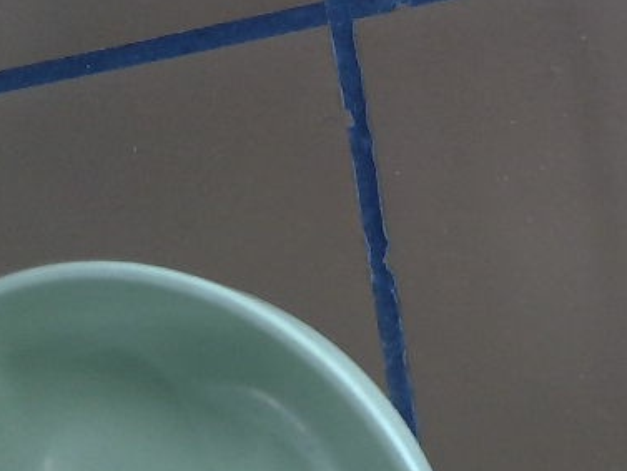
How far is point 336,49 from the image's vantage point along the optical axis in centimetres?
31.3

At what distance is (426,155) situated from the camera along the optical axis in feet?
1.003

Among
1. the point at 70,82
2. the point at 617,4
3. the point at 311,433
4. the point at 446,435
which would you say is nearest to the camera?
the point at 311,433

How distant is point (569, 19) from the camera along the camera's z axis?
0.934 feet

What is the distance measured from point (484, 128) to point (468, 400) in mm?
109

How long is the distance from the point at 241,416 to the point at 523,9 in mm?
189

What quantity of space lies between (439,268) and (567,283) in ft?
0.166

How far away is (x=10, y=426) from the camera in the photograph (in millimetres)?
203

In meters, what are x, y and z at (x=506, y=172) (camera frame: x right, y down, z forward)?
(0.076, -0.025, 0.297)

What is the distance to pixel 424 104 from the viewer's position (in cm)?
30.4

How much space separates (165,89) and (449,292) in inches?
5.86

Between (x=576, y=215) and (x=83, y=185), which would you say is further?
(x=83, y=185)

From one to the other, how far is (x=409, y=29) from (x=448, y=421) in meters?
0.159

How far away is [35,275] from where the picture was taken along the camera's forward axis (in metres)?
0.188

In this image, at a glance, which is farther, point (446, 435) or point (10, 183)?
point (10, 183)

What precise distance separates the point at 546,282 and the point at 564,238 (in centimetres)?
1.9

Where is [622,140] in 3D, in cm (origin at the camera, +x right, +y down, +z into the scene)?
(11.8, -3.6, 28.3)

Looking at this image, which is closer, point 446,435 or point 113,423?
point 113,423

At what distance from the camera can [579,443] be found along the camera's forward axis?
29.8 cm

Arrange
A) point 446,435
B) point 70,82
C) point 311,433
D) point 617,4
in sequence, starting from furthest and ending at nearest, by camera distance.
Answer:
point 70,82 > point 446,435 > point 617,4 > point 311,433

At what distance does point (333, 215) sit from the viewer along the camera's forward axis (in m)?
0.319

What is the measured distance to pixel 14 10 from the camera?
0.354 m

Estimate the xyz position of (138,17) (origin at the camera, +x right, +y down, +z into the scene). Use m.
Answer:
(-0.075, -0.094, 0.336)
